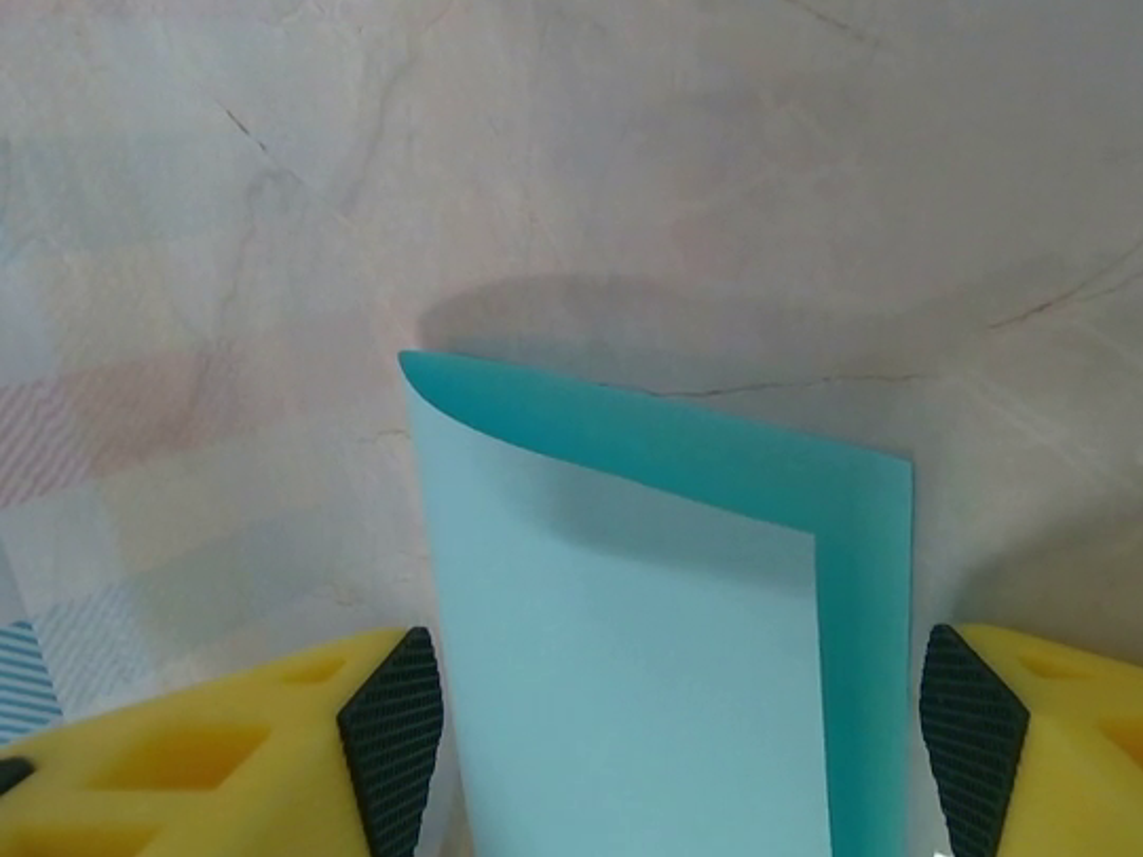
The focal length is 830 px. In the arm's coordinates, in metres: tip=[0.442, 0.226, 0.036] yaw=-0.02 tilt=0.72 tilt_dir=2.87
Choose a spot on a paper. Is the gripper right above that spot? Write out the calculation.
Paper: at (672, 583)
Spot straight below the gripper: (783, 587)
Gap right in the image ≈ -0.019 m
Gap up in the image ≈ -0.006 m
Image right, in the arm's axes = (cos(yaw), sin(yaw)) = (cos(-0.02), sin(-0.02)) = (1.000, -0.020)
Image up, in the arm's axes = (-sin(yaw), cos(yaw)) = (0.020, 1.000)
Move = gap right × image right + gap up × image up = -0.019 × (1.000, -0.020) + (-0.006) × (0.020, 1.000) = (-0.019, -0.006) m
New position = tip + move = (0.442, 0.226) + (-0.019, -0.006) = (0.423, 0.220) m
Distance to move = √((-0.019)² + (-0.006)²) = 0.01992 m
Lined up (within 0.02 m)? 0.01992 < 0.02, so yes
